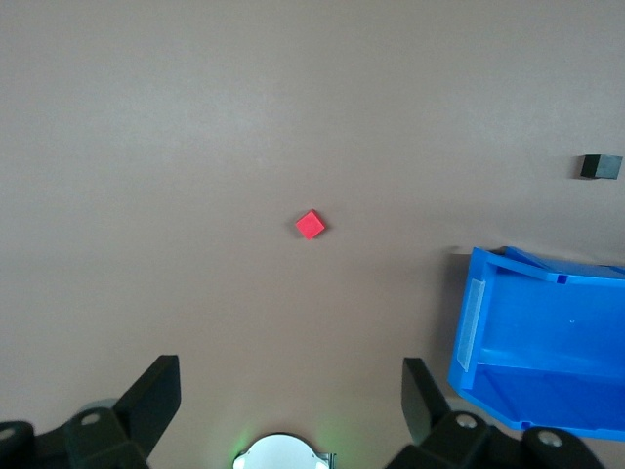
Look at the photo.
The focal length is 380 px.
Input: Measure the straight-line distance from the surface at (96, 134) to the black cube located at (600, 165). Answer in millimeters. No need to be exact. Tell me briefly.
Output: Approximately 796 mm.
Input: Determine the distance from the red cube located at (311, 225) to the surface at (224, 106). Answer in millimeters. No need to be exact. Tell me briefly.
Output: Around 232 mm, point to point.
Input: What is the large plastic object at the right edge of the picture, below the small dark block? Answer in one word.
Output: Bin
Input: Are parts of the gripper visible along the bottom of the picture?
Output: Yes, they are.
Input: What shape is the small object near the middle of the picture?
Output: A cube
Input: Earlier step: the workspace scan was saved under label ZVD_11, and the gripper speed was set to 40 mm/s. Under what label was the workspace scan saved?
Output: The workspace scan was saved under label ZVD_11.
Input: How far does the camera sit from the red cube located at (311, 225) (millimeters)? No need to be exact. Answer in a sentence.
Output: I'd estimate 612 mm.
